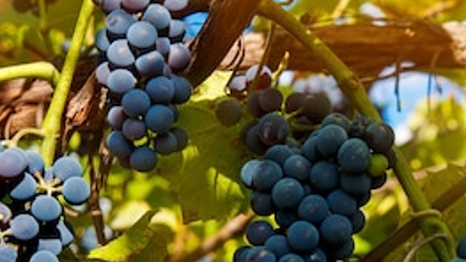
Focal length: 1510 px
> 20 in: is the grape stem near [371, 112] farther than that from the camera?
Yes.
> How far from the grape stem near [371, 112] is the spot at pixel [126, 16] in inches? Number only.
4.9
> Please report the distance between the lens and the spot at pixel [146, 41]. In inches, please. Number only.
26.9
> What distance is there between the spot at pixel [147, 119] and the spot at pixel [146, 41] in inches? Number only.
1.4
